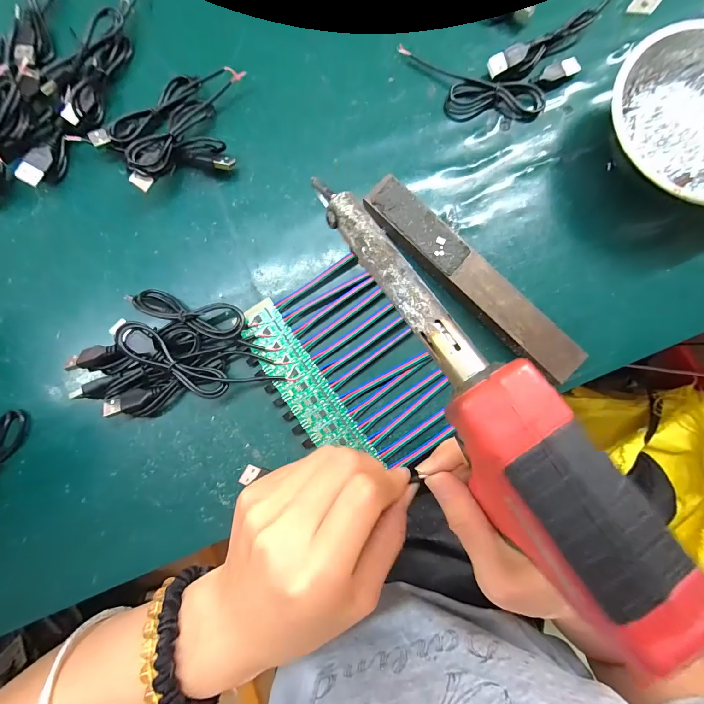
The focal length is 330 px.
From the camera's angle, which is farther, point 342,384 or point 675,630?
point 342,384

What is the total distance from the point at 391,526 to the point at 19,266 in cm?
32.5

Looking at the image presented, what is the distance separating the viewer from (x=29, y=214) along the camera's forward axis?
0.259 metres

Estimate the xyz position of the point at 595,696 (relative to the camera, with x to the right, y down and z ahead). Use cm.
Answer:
(15.1, 21.5, 20.6)

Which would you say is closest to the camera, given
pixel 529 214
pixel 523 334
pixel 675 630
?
pixel 675 630

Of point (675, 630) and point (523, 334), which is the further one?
point (523, 334)

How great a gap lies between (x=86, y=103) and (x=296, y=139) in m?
0.161

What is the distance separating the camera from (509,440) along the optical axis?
93mm

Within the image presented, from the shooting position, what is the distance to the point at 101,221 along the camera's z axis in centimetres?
26.0

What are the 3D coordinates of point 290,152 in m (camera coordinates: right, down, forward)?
(-0.049, -0.157, 0.261)

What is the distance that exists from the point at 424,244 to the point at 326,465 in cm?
16.2

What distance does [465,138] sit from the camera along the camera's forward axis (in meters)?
0.259

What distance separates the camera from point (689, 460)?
721mm

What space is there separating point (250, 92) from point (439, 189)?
0.173m

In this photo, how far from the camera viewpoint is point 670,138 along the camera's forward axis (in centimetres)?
24.1

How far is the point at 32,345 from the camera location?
0.820 ft

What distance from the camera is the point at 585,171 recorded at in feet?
0.846

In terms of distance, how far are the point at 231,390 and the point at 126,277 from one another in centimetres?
12.0

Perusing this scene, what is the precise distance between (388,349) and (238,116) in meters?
0.222

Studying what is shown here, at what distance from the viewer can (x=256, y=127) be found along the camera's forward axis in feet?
0.864

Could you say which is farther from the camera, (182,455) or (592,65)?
(592,65)

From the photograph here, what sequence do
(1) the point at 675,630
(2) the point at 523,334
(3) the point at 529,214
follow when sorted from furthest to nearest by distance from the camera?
(3) the point at 529,214, (2) the point at 523,334, (1) the point at 675,630

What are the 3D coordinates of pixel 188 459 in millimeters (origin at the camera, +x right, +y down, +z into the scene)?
(-118, 78, 238)
